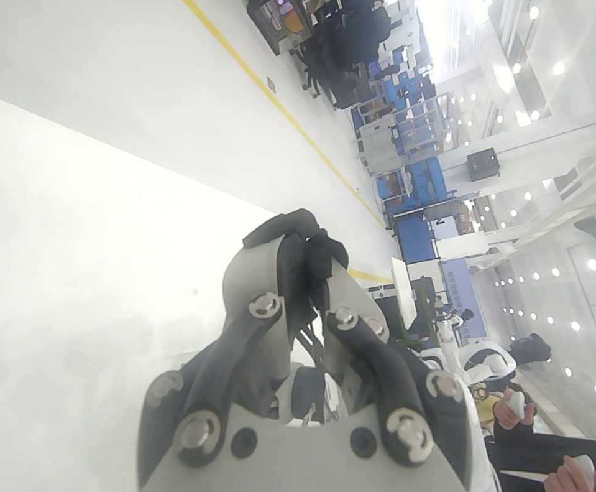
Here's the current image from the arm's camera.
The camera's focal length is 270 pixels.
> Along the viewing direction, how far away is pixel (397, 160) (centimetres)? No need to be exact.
Approximately 571 centimetres.
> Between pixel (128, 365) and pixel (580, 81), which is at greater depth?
Pixel (580, 81).
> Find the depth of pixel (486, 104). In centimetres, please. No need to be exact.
Approximately 642 centimetres.
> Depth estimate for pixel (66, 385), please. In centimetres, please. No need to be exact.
Approximately 26 centimetres.
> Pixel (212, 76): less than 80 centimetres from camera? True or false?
False.
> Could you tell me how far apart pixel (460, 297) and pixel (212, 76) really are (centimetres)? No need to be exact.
Approximately 693 centimetres.
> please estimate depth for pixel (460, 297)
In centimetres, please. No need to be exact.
Approximately 652 centimetres.
